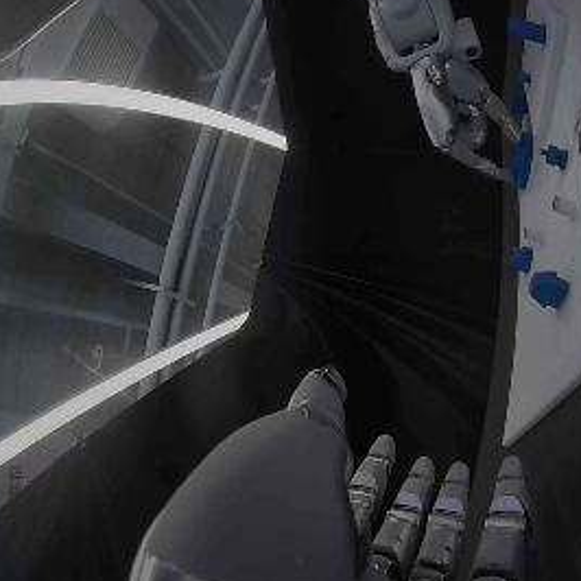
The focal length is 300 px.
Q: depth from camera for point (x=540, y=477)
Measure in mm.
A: 111
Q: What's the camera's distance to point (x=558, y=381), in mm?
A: 115
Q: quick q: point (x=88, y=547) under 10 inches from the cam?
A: No.
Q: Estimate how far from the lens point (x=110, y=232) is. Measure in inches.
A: 83.3
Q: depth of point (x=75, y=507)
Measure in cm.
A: 56.5
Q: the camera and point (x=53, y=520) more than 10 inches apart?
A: Yes.
